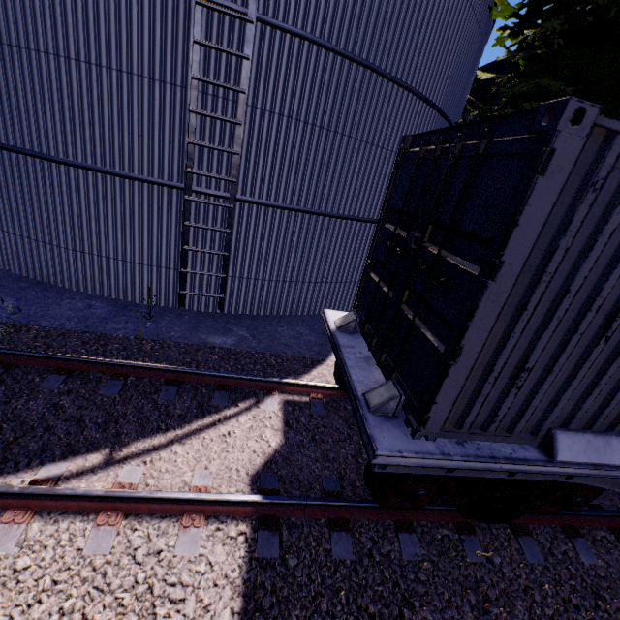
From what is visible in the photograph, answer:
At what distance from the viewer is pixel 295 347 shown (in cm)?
704

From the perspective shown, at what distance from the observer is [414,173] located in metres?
3.57

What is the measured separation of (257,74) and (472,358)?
251 inches

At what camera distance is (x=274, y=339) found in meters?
7.15

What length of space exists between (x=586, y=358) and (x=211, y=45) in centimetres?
688

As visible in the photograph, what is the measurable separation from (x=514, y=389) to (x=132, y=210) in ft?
23.9

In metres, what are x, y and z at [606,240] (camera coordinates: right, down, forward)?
(2.13, -0.50, 2.22)

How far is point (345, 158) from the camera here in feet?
23.7

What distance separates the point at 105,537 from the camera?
9.39ft

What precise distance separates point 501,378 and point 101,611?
382 centimetres

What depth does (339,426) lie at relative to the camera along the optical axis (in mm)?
4832

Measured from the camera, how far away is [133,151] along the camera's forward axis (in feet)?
19.9

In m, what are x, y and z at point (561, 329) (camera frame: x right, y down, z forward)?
(2.07, 0.16, 2.56)

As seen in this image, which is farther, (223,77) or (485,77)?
(485,77)

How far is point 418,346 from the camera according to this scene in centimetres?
304

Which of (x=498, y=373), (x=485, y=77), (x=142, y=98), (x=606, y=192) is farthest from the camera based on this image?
(x=485, y=77)

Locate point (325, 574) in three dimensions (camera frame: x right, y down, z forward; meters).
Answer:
(0.15, 2.58, 3.02)

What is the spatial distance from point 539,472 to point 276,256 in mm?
6222

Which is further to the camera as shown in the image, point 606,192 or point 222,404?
point 222,404

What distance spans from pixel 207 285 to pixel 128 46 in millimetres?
4546

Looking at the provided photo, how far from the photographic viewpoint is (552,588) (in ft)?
11.1

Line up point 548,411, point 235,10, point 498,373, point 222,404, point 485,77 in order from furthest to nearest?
point 485,77
point 235,10
point 222,404
point 548,411
point 498,373

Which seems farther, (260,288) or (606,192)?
(260,288)
